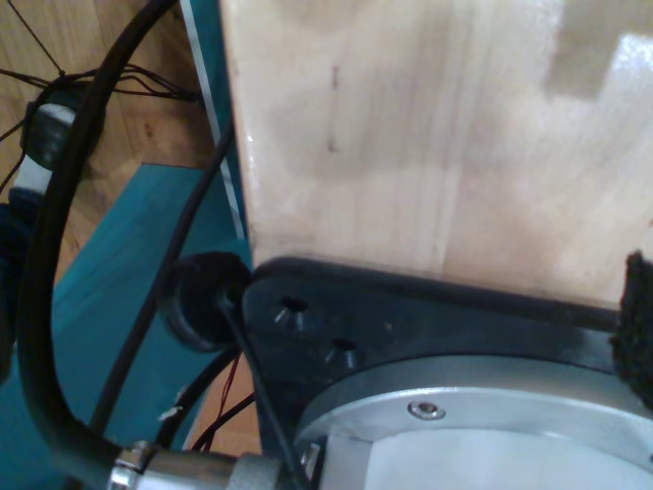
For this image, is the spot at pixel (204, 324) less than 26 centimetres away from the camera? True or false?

True

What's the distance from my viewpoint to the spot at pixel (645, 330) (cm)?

12 centimetres

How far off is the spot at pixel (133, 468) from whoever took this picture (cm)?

16 centimetres

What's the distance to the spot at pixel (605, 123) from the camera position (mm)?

96 millimetres

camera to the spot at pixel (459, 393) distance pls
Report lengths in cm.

13 centimetres

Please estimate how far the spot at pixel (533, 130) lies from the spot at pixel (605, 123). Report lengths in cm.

1 centimetre

